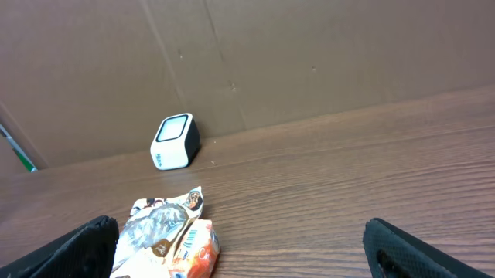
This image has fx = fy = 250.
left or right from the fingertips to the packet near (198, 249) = left
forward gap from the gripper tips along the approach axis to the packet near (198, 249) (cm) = 13.3
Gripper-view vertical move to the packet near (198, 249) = down
